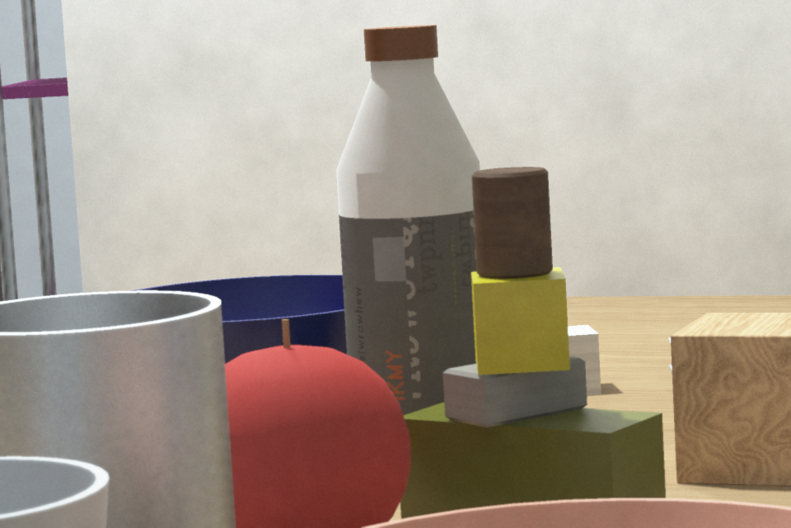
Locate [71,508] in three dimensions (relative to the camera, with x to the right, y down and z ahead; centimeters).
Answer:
(-7.6, 5.7, 55.3)

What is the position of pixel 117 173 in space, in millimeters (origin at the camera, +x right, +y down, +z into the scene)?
(-188, -61, 1596)

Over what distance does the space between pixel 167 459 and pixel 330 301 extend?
0.46 meters

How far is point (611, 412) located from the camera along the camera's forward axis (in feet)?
2.92

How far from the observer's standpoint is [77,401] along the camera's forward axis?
688mm

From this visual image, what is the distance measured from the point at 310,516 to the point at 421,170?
184 millimetres

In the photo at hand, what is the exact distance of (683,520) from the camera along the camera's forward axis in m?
0.70

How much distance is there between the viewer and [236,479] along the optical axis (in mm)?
814

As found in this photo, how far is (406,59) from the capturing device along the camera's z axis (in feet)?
3.13

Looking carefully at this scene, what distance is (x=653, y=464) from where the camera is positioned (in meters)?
0.88

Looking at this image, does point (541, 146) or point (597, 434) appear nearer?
point (597, 434)

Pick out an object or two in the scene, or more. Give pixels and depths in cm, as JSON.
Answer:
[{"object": "cube", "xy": [521, 323], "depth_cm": 87.0}, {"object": "block", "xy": [532, 459], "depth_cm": 87.2}]

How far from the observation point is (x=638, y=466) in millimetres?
869

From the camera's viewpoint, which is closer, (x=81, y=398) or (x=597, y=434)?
(x=81, y=398)

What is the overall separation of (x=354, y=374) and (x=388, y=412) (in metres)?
0.02

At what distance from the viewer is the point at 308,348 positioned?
845 millimetres

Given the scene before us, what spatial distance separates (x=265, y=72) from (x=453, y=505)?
69.8cm

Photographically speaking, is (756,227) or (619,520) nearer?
(619,520)
